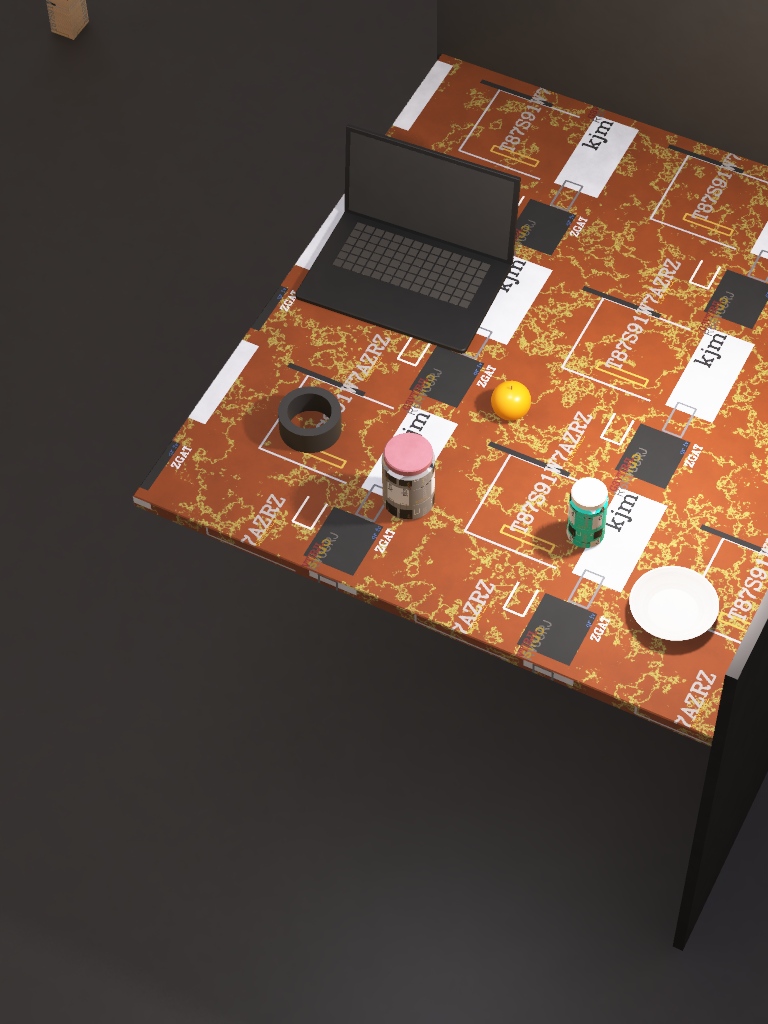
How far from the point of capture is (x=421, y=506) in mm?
3975

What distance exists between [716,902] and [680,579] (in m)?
0.785

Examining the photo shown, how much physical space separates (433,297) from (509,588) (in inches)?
24.67

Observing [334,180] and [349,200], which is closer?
[349,200]

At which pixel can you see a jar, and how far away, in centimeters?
(587,512), 388.0 centimeters

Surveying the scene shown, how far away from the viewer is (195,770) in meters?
4.570

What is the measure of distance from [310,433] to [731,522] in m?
0.722

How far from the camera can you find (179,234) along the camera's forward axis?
536.5 centimetres

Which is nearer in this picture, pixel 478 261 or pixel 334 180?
pixel 478 261

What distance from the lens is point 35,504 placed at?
16.202 feet

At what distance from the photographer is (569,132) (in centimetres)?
451.8

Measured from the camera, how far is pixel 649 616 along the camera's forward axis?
12.730 feet

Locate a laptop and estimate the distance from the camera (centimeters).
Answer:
(416, 241), 434.7 centimeters

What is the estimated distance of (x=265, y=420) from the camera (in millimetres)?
4130

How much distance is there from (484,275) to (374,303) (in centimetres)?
20.7

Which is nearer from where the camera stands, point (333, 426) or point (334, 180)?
point (333, 426)

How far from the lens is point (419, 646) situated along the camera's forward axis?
4724mm

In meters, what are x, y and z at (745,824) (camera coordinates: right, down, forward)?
(0.677, 0.585, 4.485)

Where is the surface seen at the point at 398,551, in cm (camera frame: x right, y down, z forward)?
(2.4, 6.5, 396.7)
